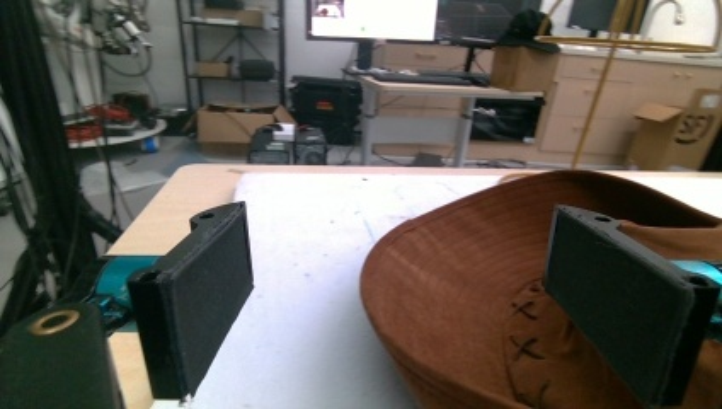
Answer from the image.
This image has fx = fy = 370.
closer to viewer point (x=104, y=19) vs the hat located at (x=477, y=282): the hat located at (x=477, y=282)
estimated depth of point (x=683, y=111): 2.61 m
point (x=612, y=210) camera range: 0.30 m
point (x=414, y=51) vs point (x=504, y=266) nearer camera: point (x=504, y=266)
point (x=401, y=58) depth from viewpoint: 2.61 m
point (x=164, y=50) depth value: 2.92 m
